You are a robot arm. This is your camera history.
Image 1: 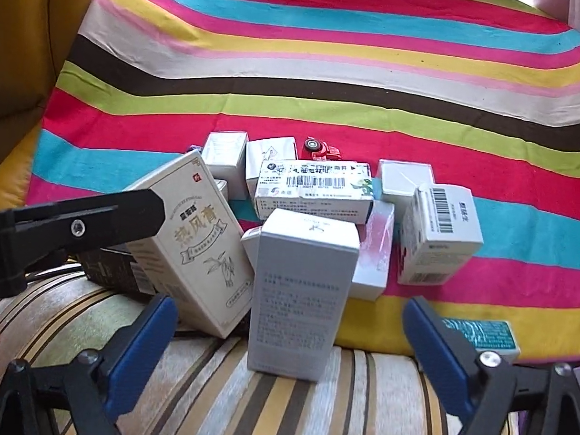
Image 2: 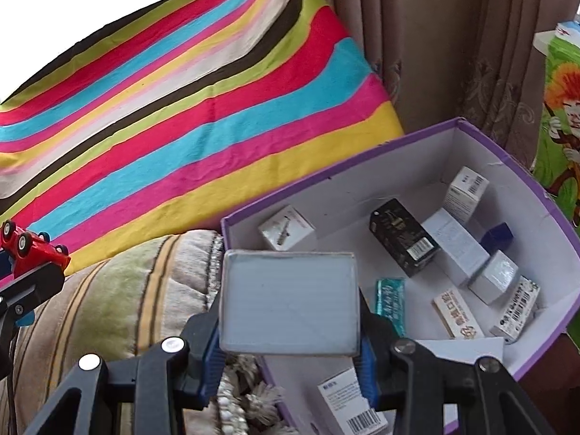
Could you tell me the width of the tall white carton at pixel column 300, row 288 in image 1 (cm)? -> 4.0 cm
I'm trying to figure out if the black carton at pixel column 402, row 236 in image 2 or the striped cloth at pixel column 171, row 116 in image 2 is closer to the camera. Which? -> The black carton
